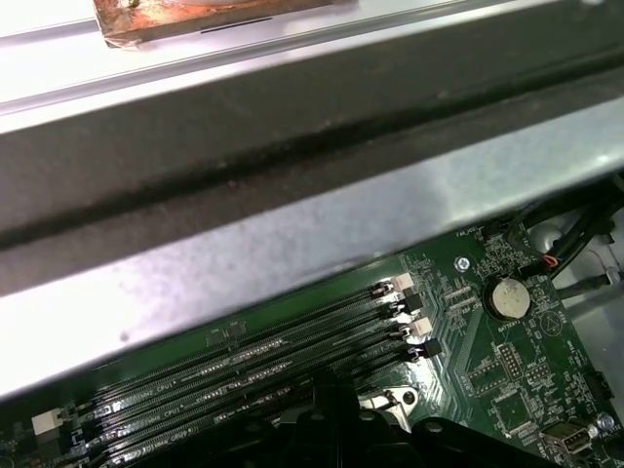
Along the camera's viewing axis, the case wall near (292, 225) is 31 mm out.
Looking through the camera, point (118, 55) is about 216 mm away.
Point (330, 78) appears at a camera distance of 33 mm.
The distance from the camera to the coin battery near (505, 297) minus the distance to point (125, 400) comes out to 30 mm.
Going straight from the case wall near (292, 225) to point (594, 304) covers 249 mm.
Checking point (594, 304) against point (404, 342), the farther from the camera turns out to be point (594, 304).
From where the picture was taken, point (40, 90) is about 205 mm away.
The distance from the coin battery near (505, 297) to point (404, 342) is 56 mm.
